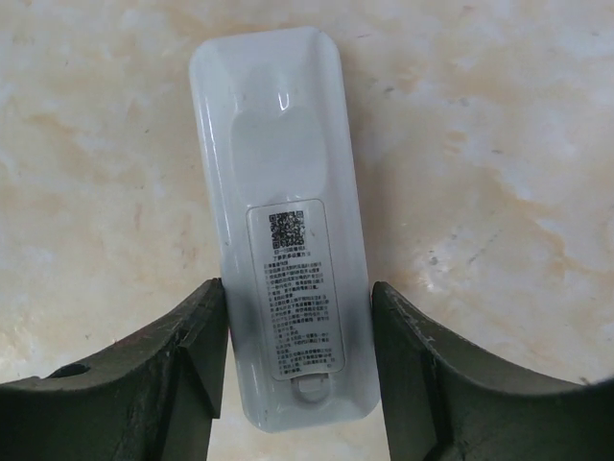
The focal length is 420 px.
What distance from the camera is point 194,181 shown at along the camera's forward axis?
6.53 inches

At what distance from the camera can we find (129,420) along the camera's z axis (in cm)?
6.4

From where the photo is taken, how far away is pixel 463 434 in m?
0.06

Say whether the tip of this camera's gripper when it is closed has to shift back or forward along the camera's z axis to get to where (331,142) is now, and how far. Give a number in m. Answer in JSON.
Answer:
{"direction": "back", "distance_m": 0.018}

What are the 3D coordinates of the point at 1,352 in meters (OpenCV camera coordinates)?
(-0.139, 0.056, 0.188)

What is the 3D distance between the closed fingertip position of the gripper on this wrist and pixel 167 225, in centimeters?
6.3

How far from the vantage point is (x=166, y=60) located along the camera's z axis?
0.520 ft

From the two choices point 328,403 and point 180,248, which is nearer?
point 328,403

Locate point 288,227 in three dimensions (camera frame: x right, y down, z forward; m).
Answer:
(-0.006, -0.001, 0.131)

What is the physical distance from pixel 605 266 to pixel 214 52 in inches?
6.38

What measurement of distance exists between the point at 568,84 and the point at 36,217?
0.705 feet

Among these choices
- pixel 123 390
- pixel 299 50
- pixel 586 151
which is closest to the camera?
pixel 123 390

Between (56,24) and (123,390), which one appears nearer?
(123,390)

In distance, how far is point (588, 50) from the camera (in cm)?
14.5

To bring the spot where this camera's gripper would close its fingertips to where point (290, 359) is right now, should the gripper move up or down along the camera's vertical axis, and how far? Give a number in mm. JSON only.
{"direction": "down", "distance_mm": 20}

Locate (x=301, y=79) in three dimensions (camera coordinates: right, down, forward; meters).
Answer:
(-0.002, -0.047, 0.128)

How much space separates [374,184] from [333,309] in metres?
0.05

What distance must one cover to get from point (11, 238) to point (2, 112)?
0.05 meters

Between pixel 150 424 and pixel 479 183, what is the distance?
135 millimetres

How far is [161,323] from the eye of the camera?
10.1 cm

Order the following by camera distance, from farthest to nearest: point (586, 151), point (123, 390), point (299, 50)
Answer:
point (586, 151) > point (299, 50) > point (123, 390)

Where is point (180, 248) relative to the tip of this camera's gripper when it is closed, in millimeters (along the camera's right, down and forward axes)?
(-50, -14, 22)

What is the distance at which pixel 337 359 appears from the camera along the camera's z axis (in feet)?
0.44

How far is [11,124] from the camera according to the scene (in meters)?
0.17

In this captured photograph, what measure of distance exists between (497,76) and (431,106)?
0.083ft

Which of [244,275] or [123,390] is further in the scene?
[244,275]

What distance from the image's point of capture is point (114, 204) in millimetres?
170
